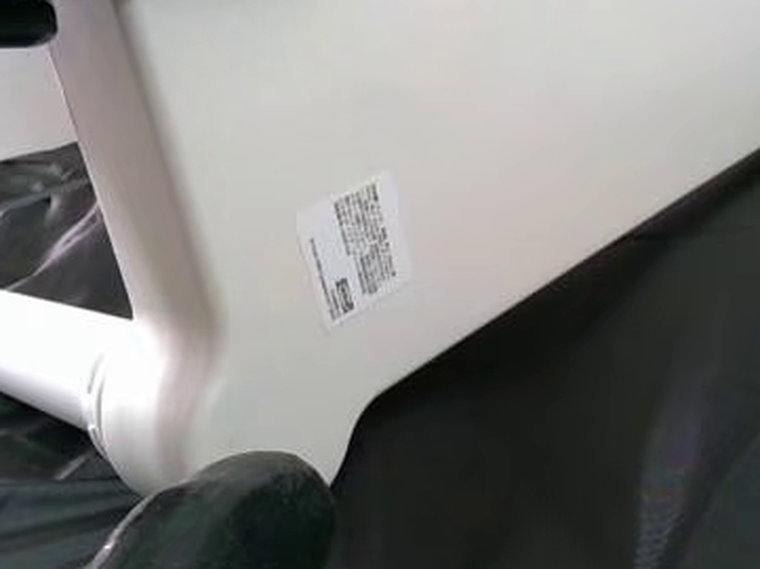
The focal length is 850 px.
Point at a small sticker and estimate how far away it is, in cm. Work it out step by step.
Pixel: (352, 234)
Endpoints: (342, 195), (375, 302)
Size in the image = √((375 − 342)² + (302 − 195)²) = 112 px
Actual size ≈ 2.9 cm
Distance from the camera = focal length × actual size / size in the image = 850 × 2.9 / 112 = 22.0 cm
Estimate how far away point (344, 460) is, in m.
0.230
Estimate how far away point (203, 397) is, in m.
0.194
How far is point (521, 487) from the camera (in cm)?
21.4
